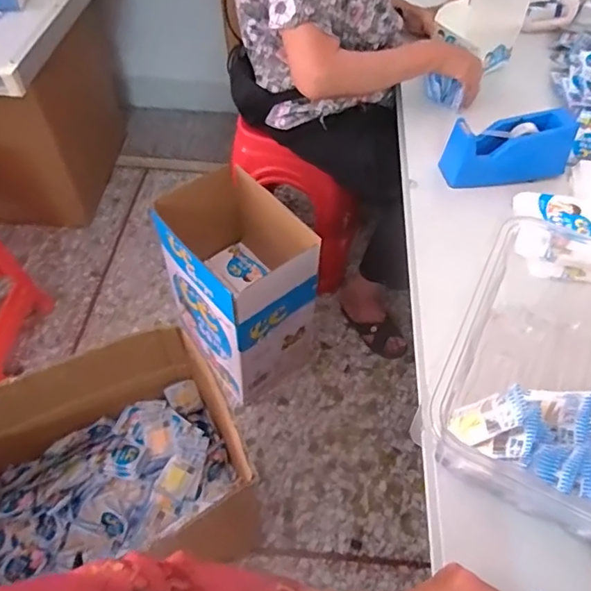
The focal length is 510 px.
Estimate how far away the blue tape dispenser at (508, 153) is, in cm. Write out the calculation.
Opposite edges: (440, 158), (573, 144)
Actual size ~ 23.0 cm
Size in pixels = sqrt((573 - 440)**2 + (158 - 144)**2) = 134 px
Depth = focal length * actual size / size in pixels = 510 * 23.0 / 134 = 87.5 cm
